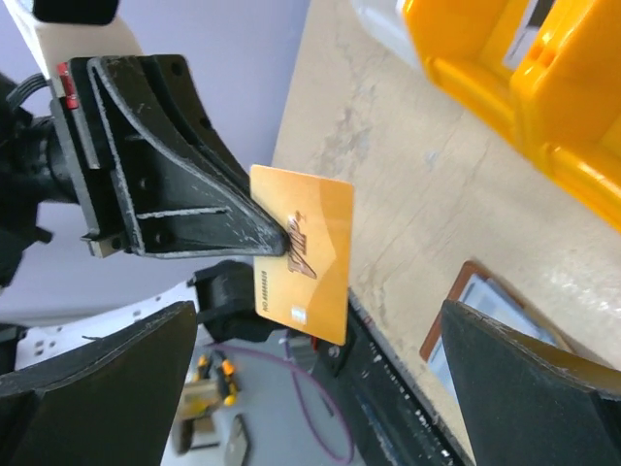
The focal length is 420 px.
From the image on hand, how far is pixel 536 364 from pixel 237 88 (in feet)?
2.129

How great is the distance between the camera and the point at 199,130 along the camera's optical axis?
0.721ft

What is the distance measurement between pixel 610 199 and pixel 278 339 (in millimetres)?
517

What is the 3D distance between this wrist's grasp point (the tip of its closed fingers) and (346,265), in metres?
0.047

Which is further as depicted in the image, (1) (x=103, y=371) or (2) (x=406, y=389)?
(2) (x=406, y=389)

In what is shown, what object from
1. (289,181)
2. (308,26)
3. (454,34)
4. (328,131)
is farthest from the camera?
(308,26)

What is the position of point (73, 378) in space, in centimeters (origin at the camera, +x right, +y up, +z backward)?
(-4.3, -2.7, -7.7)

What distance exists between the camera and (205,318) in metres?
0.447

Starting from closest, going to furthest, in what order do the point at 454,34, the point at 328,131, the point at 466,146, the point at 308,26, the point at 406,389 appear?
the point at 454,34 < the point at 466,146 < the point at 406,389 < the point at 328,131 < the point at 308,26

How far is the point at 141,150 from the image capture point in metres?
0.213

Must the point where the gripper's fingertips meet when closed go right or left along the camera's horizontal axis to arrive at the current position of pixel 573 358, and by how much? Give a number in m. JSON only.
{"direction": "right", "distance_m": 0.055}

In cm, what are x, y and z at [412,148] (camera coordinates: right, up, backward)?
(9.6, 7.9, -39.2)

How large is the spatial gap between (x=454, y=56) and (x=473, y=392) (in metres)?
0.266

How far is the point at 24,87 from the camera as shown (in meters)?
0.230

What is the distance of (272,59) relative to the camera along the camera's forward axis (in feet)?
2.148

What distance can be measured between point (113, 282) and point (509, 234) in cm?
67.7

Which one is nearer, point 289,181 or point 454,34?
point 289,181

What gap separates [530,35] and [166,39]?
0.483 meters

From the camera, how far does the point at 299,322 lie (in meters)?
0.214

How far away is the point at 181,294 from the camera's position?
1.520ft

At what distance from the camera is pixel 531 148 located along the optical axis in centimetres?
23.2

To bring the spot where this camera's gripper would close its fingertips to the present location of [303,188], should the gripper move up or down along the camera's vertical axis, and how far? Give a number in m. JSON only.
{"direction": "up", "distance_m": 0.048}

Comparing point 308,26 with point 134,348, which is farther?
point 308,26

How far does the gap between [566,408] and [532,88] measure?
17.1cm

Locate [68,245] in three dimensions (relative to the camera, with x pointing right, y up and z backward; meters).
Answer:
(-0.392, -0.020, -0.688)

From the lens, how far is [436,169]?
366 mm

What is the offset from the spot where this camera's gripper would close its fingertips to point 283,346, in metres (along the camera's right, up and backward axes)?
(-0.041, -0.141, -0.480)
